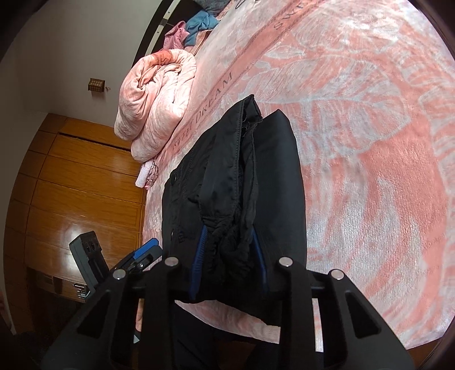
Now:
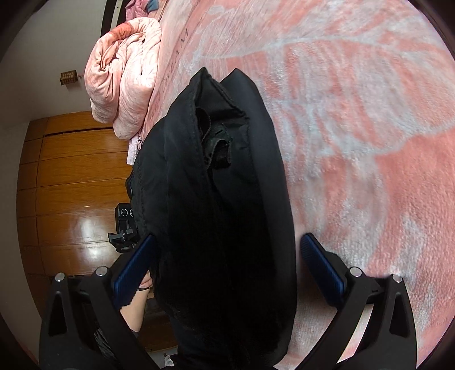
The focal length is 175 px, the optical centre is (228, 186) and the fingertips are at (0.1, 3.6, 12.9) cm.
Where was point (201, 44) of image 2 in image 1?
[247, 89]
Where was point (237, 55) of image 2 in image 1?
[279, 102]
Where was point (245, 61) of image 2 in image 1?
[285, 107]
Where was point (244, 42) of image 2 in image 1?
[285, 95]
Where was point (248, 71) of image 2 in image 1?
[287, 114]
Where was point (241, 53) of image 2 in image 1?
[283, 102]
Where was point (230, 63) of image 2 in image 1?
[273, 107]
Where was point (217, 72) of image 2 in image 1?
[261, 112]
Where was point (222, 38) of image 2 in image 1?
[268, 88]
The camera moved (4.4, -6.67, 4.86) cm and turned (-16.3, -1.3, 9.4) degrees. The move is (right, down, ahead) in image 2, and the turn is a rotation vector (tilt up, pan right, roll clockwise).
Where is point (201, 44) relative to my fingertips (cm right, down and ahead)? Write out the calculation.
Match in image 1: (247, 89)
Lens distortion: too large to triangulate
Estimated depth ~ 18.9 cm
Right of the camera ~ -4.0 cm
Down from the camera ~ -20.6 cm
From the fingertips = (right, down, depth) - fingertips = (-4.0, -20.6, 18.9) - (0.1, 3.6, 12.9) = (-4.1, -24.2, 6.0) cm
Would closing now pinch that exact spot? no
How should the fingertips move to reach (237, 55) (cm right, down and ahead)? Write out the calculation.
Match in image 1: (279, 102)
Lens distortion: too large to triangulate
Estimated depth ~ 12.9 cm
Right of the camera ~ 0.8 cm
Down from the camera ~ -12.3 cm
From the fingertips = (right, down, depth) - fingertips = (0.8, -12.3, 12.9) - (0.1, 3.6, 12.9) = (0.7, -15.9, 0.0) cm
Would closing now pinch that exact spot? no
